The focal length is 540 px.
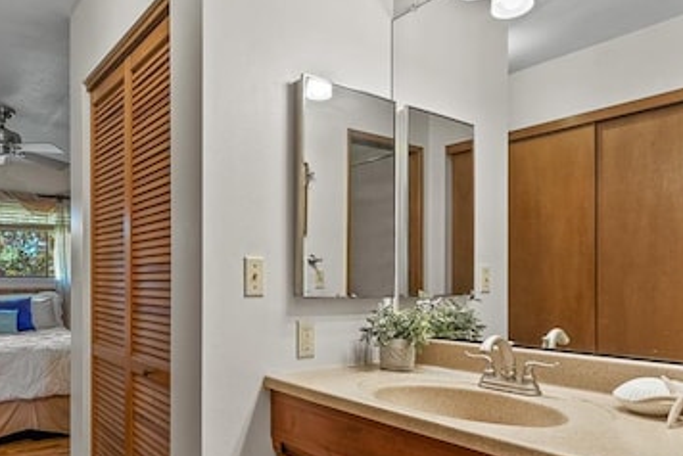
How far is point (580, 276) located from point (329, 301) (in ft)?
2.34

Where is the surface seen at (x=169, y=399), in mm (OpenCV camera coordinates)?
(-554, 555, 1627)

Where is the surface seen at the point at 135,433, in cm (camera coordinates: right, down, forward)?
(-77, 78, 186)

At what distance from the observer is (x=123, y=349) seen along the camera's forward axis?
6.41 feet

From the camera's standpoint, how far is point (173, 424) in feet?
5.07

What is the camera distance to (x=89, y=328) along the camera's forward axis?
2281mm

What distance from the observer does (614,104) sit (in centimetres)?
160

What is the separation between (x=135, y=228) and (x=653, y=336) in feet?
5.32

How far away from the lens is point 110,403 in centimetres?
206

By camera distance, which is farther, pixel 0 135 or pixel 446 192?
pixel 0 135

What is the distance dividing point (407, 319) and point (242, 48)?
99 cm

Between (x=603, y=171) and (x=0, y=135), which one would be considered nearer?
(x=603, y=171)

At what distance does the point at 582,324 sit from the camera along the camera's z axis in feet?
5.24

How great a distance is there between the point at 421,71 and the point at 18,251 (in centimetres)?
504

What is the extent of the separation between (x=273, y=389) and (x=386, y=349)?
0.42 m

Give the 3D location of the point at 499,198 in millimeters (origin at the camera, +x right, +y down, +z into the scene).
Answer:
(476, -83, 1837)

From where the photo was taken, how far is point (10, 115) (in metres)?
3.91

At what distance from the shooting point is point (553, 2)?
1774 mm

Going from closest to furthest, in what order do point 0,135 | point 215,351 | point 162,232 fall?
1. point 215,351
2. point 162,232
3. point 0,135

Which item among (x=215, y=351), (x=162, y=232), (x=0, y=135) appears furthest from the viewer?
(x=0, y=135)

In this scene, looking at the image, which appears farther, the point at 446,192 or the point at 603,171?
the point at 446,192

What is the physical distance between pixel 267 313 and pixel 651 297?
980mm

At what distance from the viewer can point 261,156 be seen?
164 centimetres
